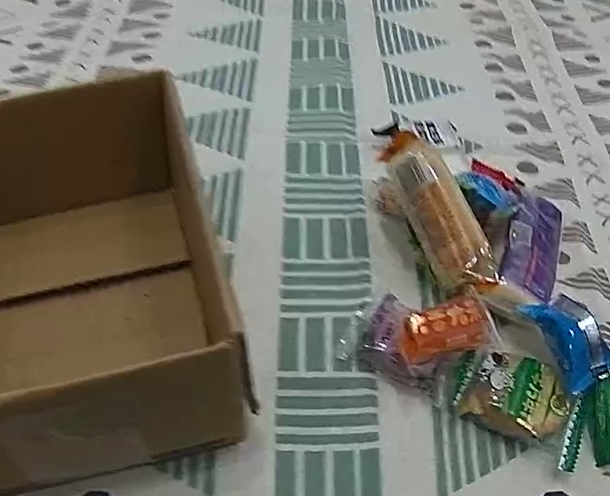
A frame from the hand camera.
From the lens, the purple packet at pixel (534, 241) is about 38.2 cm away.
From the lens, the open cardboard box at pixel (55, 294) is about 35.9 cm away.
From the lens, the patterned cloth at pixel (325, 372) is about 34.3 cm away.
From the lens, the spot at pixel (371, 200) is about 43.9 cm away.
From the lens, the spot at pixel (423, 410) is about 33.0 cm away.
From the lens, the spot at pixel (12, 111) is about 33.9 cm away.
